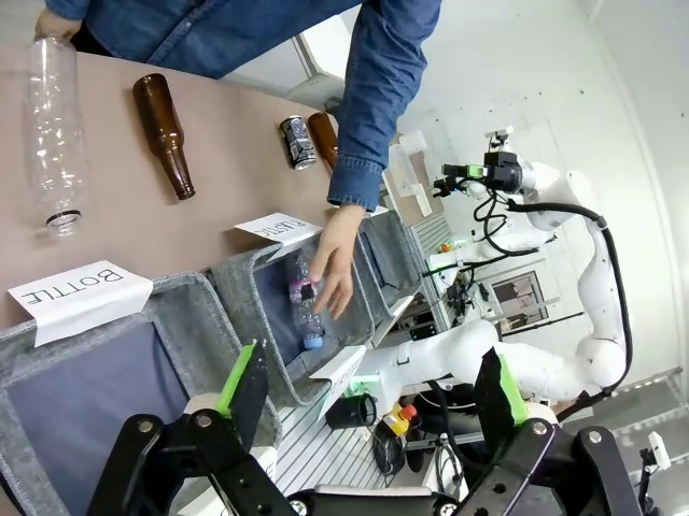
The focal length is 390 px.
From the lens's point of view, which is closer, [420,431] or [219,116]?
[219,116]

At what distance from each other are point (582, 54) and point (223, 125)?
4.10 m

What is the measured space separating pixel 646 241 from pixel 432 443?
368.3cm

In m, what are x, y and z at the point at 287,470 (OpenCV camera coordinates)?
(-0.140, 0.418, 0.765)

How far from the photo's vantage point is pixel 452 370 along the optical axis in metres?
0.95

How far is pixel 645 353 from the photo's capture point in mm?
3794

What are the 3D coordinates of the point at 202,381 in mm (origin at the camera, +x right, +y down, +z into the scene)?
(-188, 130, 453)

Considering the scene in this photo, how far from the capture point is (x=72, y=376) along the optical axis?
324 millimetres

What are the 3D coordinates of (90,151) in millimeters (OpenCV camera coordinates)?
(-350, -170, 419)

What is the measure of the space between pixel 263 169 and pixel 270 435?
542mm

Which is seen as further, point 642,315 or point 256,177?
point 642,315

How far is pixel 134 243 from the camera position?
44.8cm

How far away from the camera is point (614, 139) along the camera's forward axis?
3.23 metres

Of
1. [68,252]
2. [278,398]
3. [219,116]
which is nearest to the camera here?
[68,252]

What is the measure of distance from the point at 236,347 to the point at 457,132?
4.00 metres

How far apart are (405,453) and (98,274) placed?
119.5 centimetres

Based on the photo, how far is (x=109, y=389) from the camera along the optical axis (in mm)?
358

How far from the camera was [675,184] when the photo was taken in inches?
114.12

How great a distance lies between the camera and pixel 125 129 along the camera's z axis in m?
0.48

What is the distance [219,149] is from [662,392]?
5.38 metres

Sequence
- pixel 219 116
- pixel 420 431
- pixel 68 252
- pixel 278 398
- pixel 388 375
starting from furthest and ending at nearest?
pixel 420 431 > pixel 388 375 > pixel 219 116 > pixel 278 398 > pixel 68 252

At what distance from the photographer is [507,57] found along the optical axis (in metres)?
3.38

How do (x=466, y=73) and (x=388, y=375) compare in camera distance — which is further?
(x=466, y=73)
